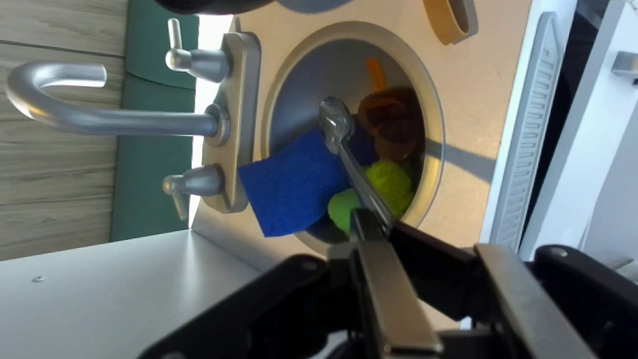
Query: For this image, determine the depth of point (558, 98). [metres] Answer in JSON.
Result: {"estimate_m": 0.284}
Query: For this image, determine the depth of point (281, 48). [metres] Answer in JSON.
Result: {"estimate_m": 0.330}
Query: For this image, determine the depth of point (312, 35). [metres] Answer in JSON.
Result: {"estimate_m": 0.303}
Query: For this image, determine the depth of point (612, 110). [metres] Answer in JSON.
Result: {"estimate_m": 0.350}
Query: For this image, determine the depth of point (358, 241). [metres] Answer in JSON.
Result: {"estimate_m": 0.141}
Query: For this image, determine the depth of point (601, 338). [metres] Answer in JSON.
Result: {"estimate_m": 0.105}
